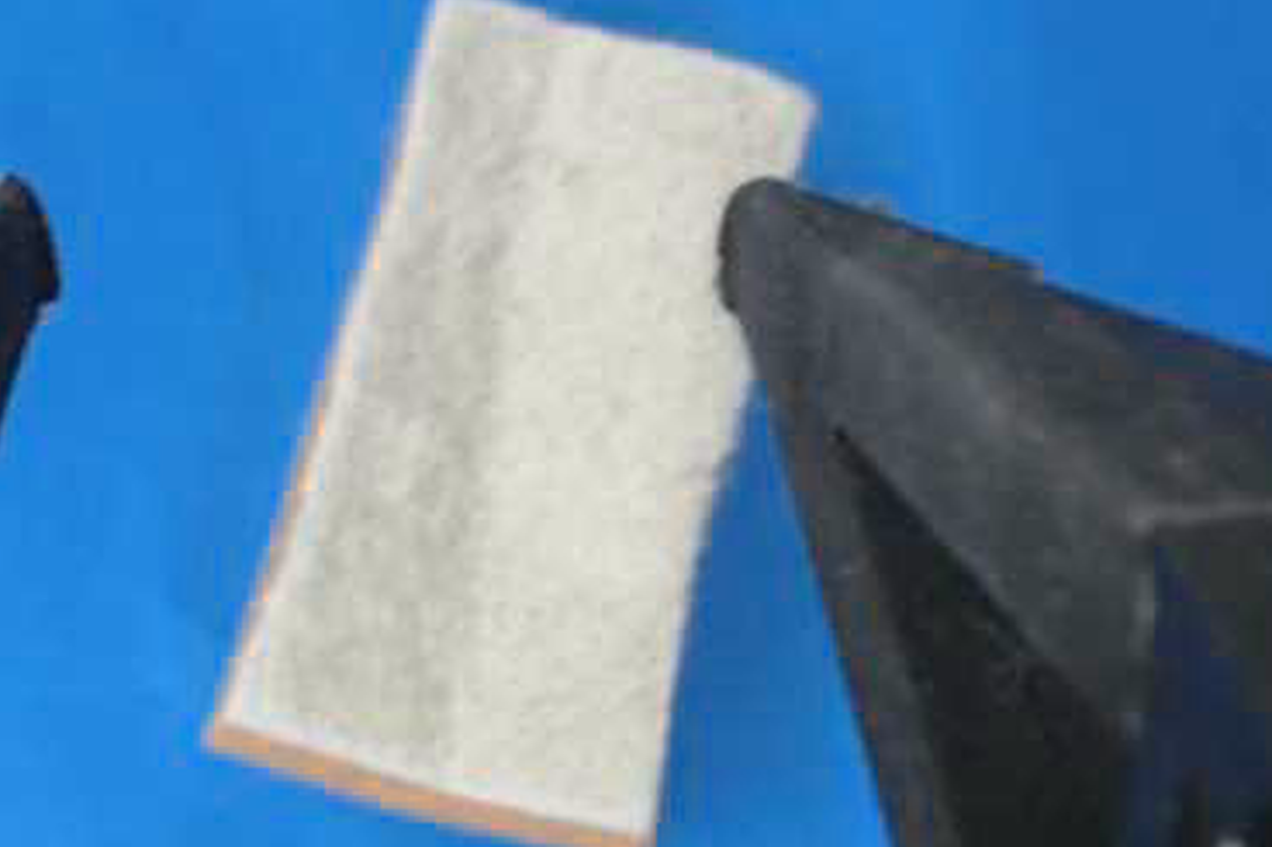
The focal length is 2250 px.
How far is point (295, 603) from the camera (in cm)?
28.7
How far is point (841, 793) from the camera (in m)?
0.307
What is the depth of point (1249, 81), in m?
0.348
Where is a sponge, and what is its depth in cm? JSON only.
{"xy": [523, 420], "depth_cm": 30.1}
